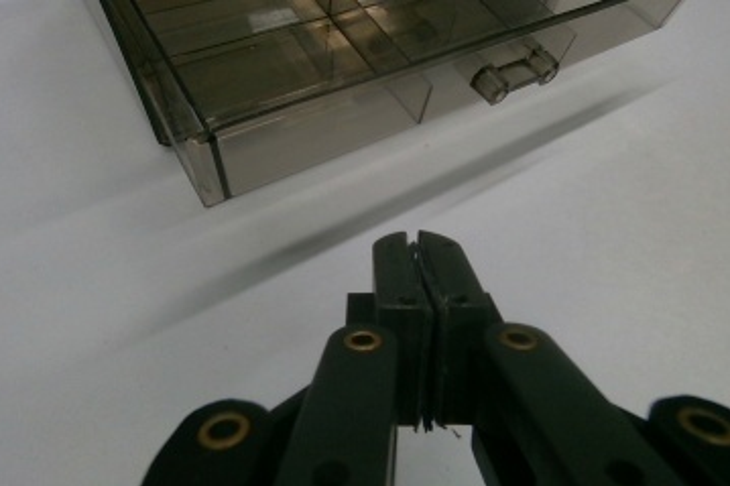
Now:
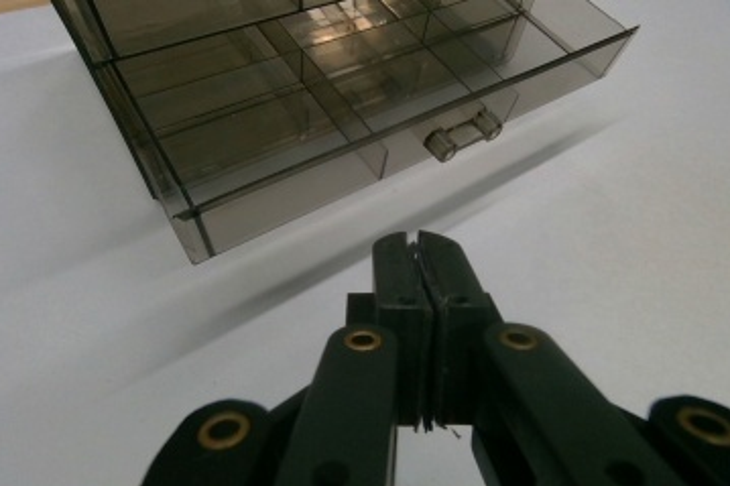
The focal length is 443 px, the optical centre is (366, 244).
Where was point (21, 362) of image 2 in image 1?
[8, 317]
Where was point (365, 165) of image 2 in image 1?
[401, 107]
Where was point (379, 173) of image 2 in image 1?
[418, 116]
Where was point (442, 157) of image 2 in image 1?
[492, 98]
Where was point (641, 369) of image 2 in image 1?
[703, 348]
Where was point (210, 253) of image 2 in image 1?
[225, 194]
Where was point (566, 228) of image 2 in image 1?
[616, 193]
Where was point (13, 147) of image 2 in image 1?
[4, 83]
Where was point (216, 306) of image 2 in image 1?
[229, 262]
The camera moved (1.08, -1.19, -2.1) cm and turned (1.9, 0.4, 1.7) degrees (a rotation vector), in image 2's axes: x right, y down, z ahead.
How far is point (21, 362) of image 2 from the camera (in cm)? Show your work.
Same point in image 1: (8, 317)
Lens distortion: small
With the camera's turn undone = (8, 317) rotated by (-1.9, -0.4, -1.7) degrees = (3, 343)
Disparity in y = 343 - 362 = -19 px
Pixels from centre = 343 - 244 = 99 px
Depth = (focal length × move down - pixels from centre × move ahead) / disparity = (443 × (-1.19) - 99 × (-2.1)) / (-19) = (-527.17 - (-207.9)) / (-19) = -319.27 / (-19) = 16.8 cm
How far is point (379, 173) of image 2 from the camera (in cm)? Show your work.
Same point in image 1: (418, 116)
Lens distortion: small
With the camera's turn undone = (418, 116) rotated by (-1.9, -0.4, -1.7) degrees = (411, 130)
Disparity in y = 130 - 173 = -43 px
Pixels from centre = 130 - 244 = -114 px
Depth = (focal length × move down - pixels from centre × move ahead) / disparity = (443 × (-1.19) - (-114) × (-2.1)) / (-43) = (-527.17 - 239.4) / (-43) = -766.57 / (-43) = 17.8 cm
